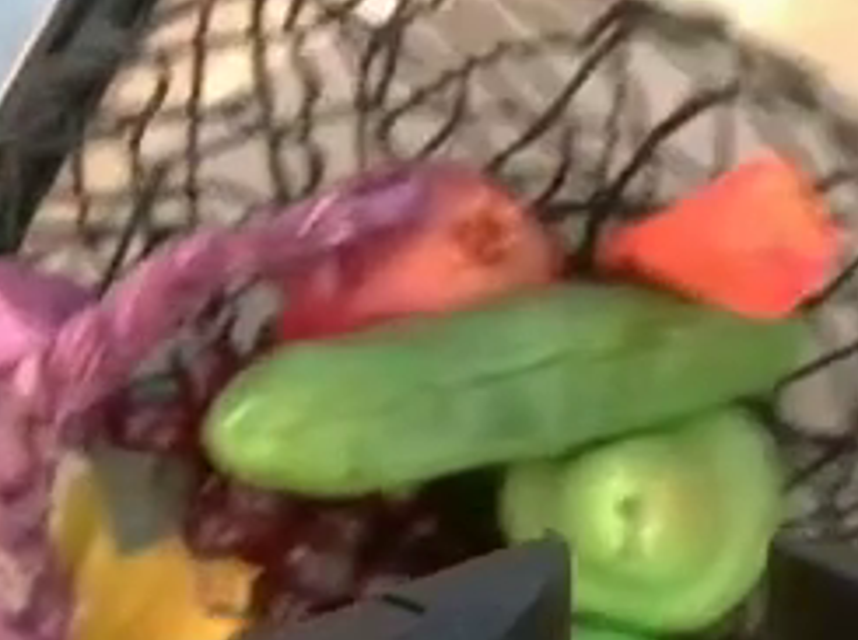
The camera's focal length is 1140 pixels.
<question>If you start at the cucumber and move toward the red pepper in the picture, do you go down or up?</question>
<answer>Up</answer>
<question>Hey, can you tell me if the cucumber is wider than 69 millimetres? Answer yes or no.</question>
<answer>No</answer>
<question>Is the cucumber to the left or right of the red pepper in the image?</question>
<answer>Left</answer>
